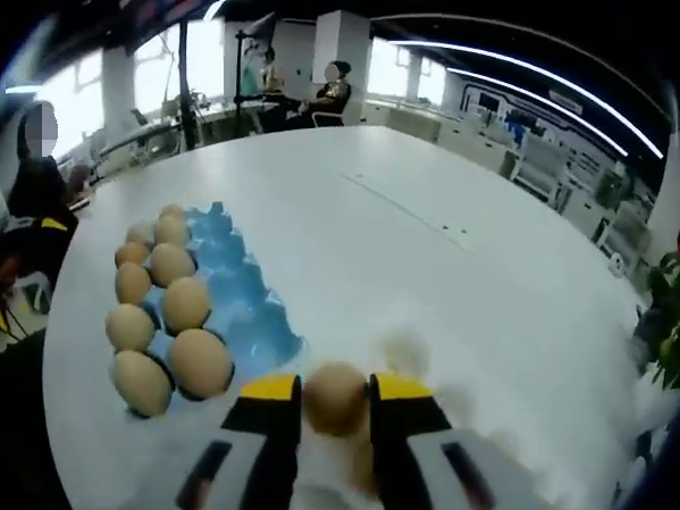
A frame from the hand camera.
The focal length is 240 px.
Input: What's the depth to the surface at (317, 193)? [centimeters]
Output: The surface at (317, 193) appears at a camera distance of 38.7 cm.
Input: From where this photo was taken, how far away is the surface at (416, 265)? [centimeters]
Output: The camera is separated from the surface at (416, 265) by 27.0 cm.
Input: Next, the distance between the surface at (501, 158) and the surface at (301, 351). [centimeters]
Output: Going straight from the surface at (501, 158) to the surface at (301, 351) covers 255.4 cm.
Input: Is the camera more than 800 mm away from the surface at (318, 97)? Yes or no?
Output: Yes
